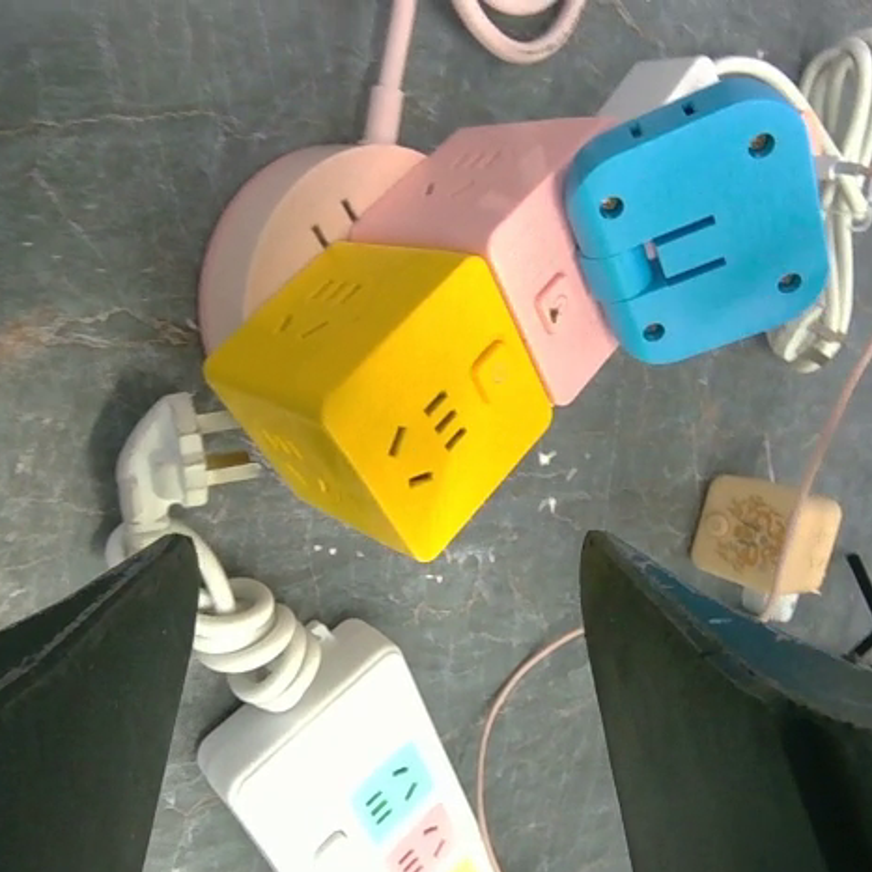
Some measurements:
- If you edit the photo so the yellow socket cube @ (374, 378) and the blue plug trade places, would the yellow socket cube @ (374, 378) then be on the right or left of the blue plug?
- right
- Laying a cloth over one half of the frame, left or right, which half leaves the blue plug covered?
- right
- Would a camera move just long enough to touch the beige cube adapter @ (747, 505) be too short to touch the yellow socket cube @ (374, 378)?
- no
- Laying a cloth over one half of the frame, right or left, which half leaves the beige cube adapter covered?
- right
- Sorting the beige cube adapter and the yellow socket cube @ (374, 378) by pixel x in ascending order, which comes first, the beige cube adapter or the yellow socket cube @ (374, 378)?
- the yellow socket cube
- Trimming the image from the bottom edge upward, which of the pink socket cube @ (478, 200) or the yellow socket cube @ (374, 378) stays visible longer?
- the pink socket cube
